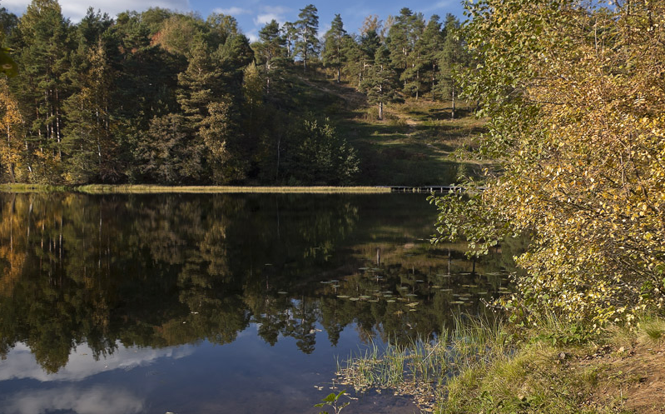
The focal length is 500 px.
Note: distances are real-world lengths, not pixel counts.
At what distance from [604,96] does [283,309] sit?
28.8 feet

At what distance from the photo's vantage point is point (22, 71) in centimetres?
5834

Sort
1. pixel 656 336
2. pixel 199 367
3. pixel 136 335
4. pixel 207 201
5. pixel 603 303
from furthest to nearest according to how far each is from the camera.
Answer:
pixel 207 201 > pixel 136 335 > pixel 199 367 > pixel 603 303 > pixel 656 336

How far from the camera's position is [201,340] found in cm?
1056

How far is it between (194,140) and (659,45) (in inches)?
2343

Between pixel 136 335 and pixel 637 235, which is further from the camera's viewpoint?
pixel 136 335

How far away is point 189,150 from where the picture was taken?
6050 cm

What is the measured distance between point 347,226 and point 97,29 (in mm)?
52379

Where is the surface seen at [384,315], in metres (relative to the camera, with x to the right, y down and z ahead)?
(1.24, 2.56, 11.94)

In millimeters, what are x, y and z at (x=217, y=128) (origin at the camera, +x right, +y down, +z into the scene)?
(-13761, -9386, 60149)

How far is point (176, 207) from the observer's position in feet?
127

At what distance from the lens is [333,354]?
31.7 feet

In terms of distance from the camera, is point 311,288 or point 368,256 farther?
point 368,256

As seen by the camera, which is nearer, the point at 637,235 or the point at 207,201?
the point at 637,235

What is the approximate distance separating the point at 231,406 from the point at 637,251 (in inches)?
240

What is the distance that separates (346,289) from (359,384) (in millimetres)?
6331

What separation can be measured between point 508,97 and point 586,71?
109 inches

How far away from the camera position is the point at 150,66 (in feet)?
222

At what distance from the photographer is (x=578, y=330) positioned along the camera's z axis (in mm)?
7652

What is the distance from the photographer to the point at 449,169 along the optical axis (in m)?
69.9

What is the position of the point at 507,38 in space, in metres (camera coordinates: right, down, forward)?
(3.02, -2.91, 8.62)

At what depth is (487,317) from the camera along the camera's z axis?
37.5ft

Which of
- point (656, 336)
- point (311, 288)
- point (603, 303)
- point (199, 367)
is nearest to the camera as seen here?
point (656, 336)
